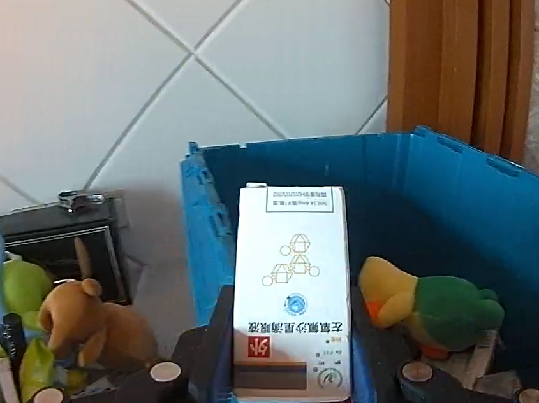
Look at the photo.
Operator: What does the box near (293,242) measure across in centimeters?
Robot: 3.1cm.
